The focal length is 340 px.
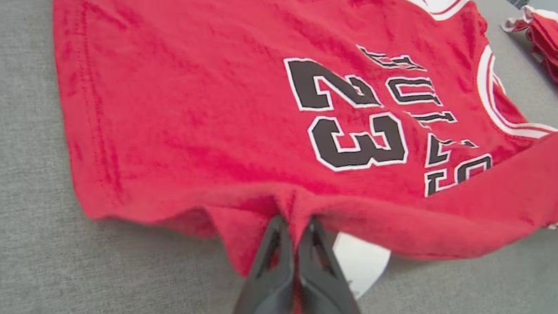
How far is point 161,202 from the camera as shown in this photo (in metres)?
0.175

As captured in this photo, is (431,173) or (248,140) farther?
(431,173)

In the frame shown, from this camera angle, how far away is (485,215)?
0.725 ft

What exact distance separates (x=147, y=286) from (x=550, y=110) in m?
0.491

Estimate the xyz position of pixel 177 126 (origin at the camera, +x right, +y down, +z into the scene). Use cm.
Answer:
(-5.9, -1.7, 20.8)

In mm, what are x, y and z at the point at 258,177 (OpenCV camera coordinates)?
(-12, 12, 205)

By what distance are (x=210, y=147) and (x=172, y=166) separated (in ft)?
0.081

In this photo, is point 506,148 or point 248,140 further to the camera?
point 506,148

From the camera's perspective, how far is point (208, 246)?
0.182 metres

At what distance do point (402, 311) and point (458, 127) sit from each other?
176 millimetres

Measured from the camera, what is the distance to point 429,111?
29.7cm

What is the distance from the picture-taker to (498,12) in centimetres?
53.8

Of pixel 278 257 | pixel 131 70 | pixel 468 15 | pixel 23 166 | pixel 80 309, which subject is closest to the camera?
pixel 278 257

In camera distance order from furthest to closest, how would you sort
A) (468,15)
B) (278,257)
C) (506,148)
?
1. (468,15)
2. (506,148)
3. (278,257)

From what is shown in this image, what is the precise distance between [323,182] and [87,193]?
131 mm

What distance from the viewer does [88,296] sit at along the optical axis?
0.153 m

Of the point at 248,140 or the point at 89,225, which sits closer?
the point at 89,225

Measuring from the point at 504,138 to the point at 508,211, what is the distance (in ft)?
0.391

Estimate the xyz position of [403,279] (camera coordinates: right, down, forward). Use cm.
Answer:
(8.3, 8.1, 21.5)

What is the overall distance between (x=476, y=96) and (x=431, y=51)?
0.211ft

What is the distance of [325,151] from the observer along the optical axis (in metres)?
0.235

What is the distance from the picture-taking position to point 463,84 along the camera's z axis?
0.339 metres

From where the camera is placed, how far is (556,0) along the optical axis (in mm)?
1154
